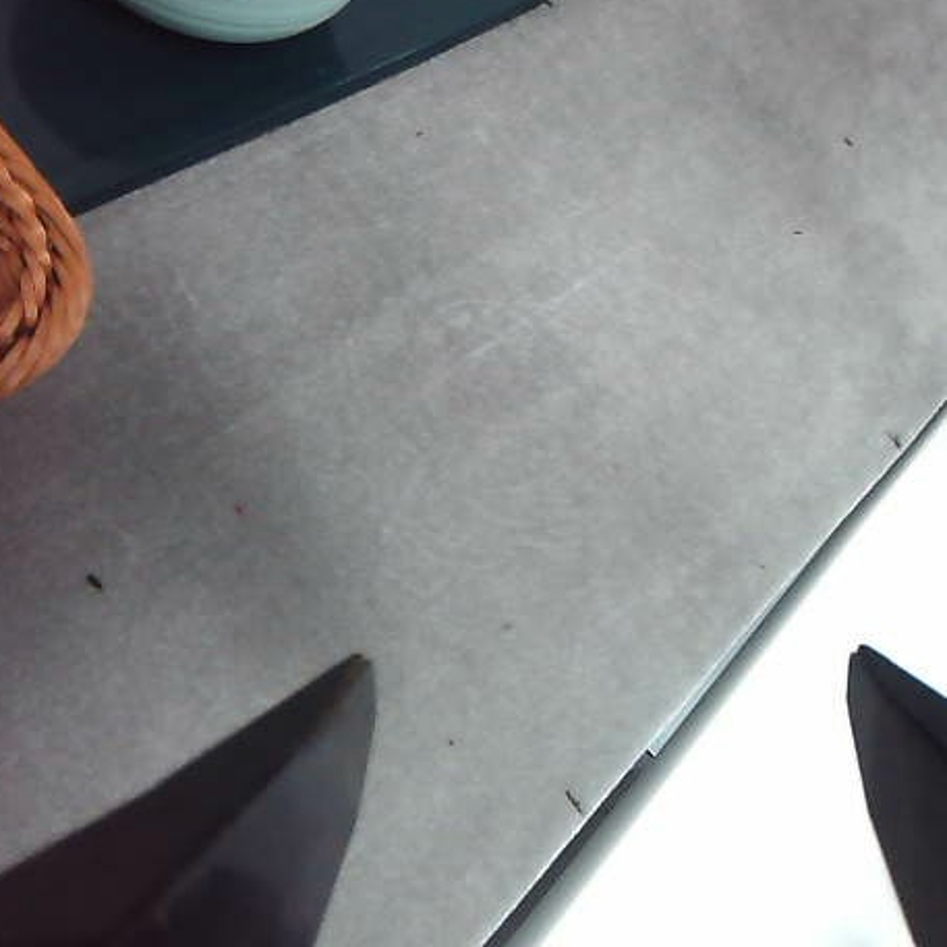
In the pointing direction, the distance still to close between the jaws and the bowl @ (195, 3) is 8.2 inches.
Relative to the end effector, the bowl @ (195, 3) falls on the left.
